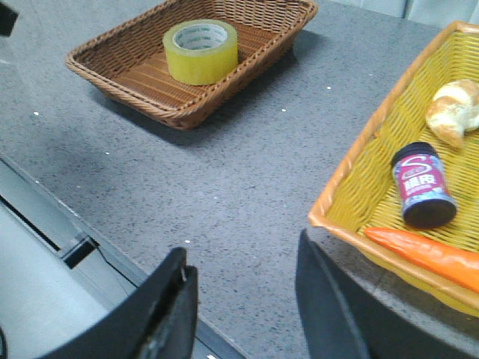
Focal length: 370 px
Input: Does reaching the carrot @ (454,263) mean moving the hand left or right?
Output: right
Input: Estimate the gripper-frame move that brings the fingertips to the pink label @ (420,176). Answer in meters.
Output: It's 0.172 meters right, 0.060 meters down and 0.238 meters forward.
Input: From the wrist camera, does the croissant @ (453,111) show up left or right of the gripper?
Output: The croissant @ (453,111)? right.
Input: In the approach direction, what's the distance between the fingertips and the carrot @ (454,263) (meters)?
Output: 0.169 meters ahead.
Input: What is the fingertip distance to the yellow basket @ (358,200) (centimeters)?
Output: Looks like 27.7 centimeters.
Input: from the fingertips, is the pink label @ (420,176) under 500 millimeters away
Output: Yes.
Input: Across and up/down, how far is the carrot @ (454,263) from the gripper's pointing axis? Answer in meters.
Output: Aligning the claw with the carrot @ (454,263) in the gripper's frame takes 0.178 meters right and 0.112 meters down.
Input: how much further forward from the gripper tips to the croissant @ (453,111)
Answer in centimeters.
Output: 32.5 centimeters forward.
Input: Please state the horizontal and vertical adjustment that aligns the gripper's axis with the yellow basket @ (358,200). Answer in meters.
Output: Shift 0.115 meters right and 0.085 meters down.
